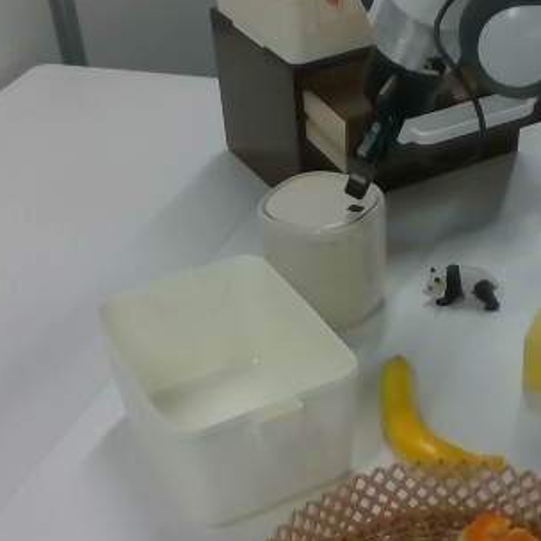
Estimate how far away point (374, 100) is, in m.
1.04
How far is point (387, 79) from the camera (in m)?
1.02
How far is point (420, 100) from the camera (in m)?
1.03
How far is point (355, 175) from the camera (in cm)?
112.8
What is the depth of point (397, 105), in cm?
103.5
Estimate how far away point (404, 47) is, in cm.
98.7
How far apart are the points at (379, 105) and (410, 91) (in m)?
0.03
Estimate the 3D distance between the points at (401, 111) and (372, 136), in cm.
3.7
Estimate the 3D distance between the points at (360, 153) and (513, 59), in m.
0.22
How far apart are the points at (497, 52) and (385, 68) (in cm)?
17.1
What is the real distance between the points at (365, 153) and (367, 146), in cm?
0.8
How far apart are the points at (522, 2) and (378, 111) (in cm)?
22.5
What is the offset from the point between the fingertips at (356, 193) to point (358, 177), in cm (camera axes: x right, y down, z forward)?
0.1, -1.3, -2.8
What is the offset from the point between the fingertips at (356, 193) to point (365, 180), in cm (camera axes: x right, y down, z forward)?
0.8, -0.9, -3.1
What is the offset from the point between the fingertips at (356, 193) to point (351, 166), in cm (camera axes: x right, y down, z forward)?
-0.8, -1.8, -6.5
